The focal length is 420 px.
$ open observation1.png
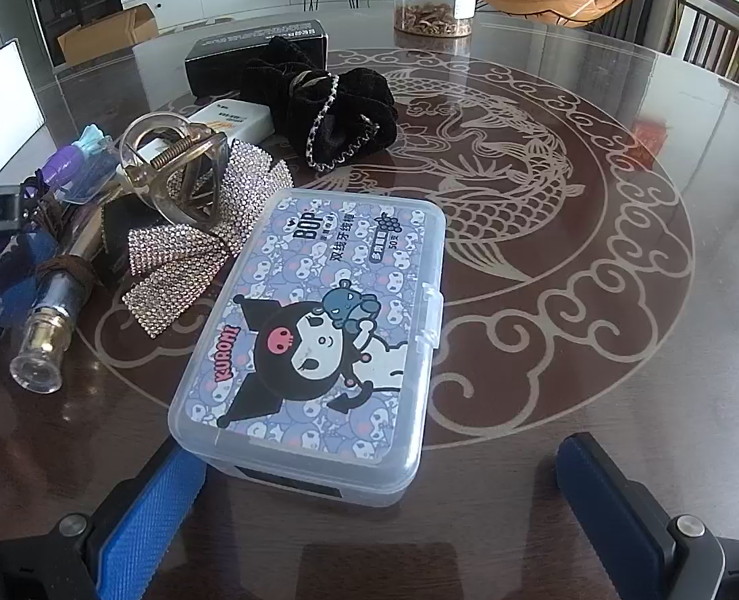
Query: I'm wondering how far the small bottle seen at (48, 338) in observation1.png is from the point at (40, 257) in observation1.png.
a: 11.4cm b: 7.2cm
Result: b: 7.2cm
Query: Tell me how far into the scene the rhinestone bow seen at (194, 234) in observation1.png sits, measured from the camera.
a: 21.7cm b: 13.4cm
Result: b: 13.4cm
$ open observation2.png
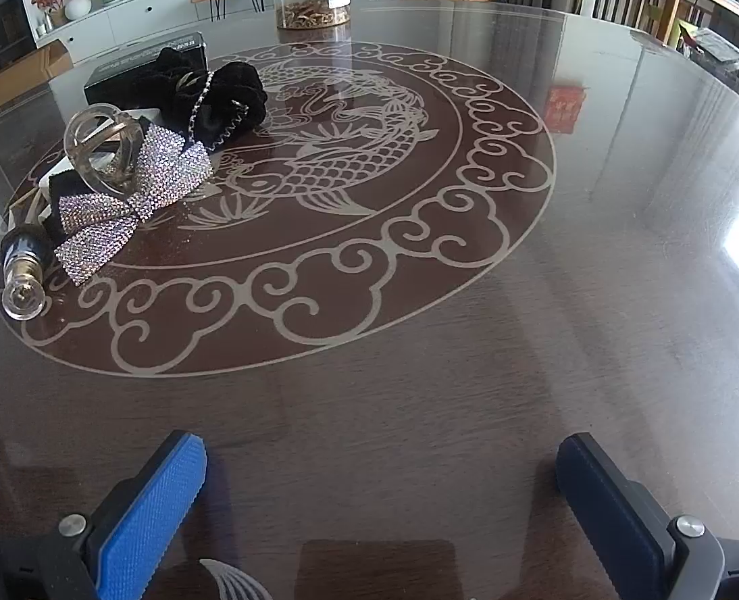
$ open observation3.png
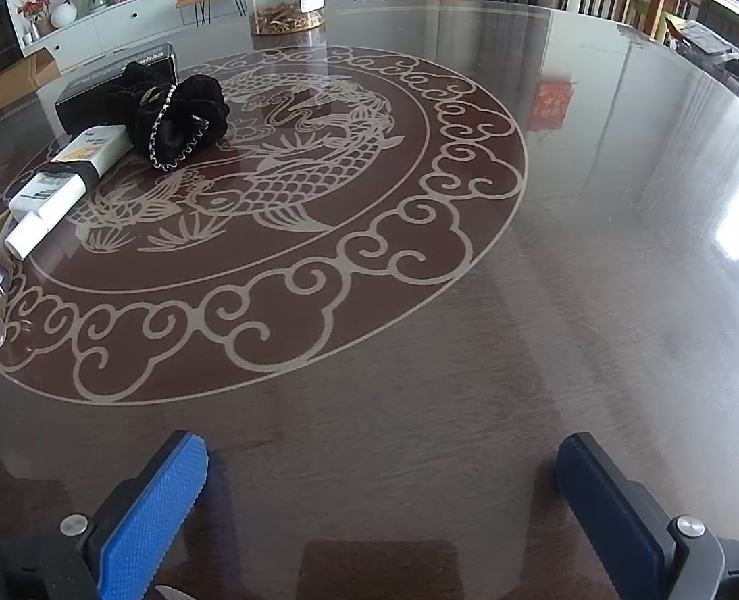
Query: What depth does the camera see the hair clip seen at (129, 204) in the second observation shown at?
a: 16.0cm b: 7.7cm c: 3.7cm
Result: a: 16.0cm
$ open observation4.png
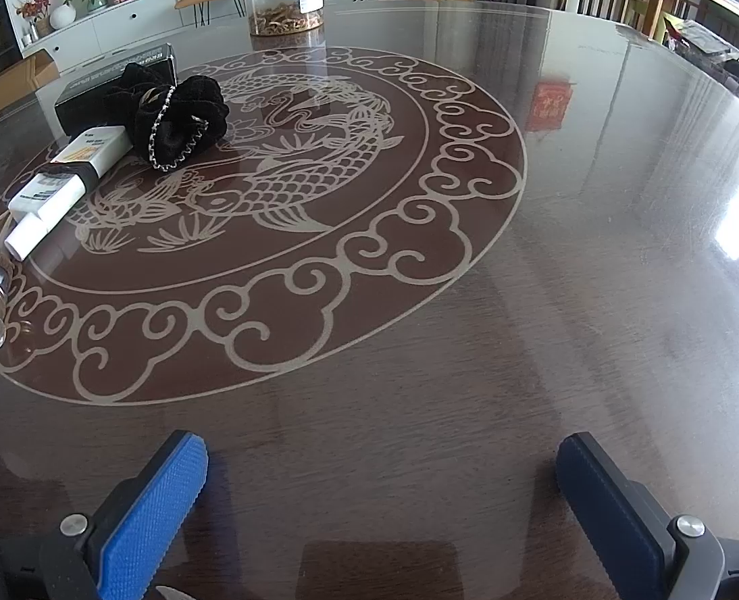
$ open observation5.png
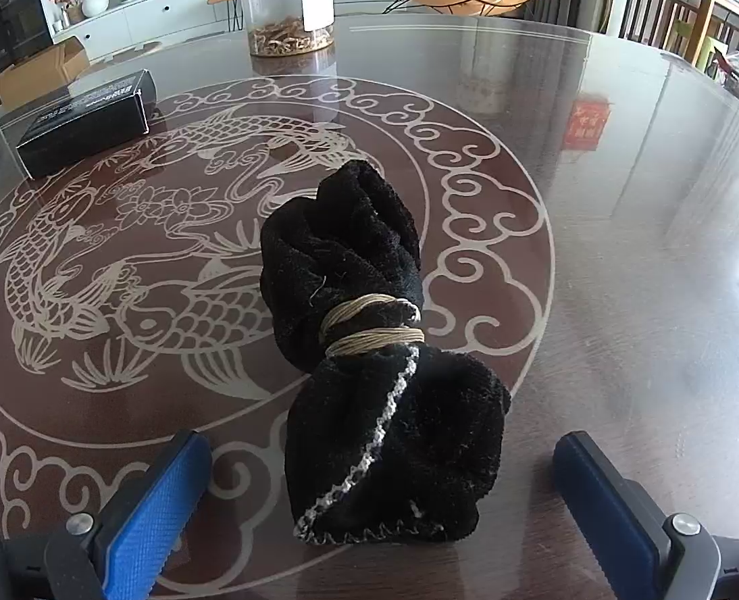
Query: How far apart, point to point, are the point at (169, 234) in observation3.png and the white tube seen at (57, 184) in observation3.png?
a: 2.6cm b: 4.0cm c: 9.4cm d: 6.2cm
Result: c: 9.4cm
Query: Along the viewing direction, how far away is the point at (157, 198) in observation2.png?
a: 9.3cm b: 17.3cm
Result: b: 17.3cm
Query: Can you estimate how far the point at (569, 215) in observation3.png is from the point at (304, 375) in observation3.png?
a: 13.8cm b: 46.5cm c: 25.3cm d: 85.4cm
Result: a: 13.8cm
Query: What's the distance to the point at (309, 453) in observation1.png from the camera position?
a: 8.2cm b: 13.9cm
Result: a: 8.2cm
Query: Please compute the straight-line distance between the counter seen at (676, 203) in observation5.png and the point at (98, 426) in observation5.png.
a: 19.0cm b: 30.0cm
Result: b: 30.0cm
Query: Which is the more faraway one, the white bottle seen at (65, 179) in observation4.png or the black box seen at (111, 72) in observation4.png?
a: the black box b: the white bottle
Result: a: the black box
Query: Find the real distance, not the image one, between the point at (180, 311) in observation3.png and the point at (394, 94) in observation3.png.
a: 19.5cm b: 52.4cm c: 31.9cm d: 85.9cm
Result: a: 19.5cm
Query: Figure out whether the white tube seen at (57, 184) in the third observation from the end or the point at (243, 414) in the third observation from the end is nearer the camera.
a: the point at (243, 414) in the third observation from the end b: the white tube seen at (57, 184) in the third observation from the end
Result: a: the point at (243, 414) in the third observation from the end
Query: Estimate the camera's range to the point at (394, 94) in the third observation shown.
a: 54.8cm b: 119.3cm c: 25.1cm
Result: c: 25.1cm
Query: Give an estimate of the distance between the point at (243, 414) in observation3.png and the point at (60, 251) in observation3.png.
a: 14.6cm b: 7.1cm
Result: a: 14.6cm
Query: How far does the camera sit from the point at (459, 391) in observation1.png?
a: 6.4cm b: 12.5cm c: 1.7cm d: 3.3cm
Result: b: 12.5cm
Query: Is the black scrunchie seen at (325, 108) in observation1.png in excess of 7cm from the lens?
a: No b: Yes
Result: b: Yes
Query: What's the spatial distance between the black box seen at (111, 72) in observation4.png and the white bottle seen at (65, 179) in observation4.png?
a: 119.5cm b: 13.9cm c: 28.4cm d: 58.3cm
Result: b: 13.9cm
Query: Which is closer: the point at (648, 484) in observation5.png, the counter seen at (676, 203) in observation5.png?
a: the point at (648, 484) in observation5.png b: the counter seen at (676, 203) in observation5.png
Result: a: the point at (648, 484) in observation5.png
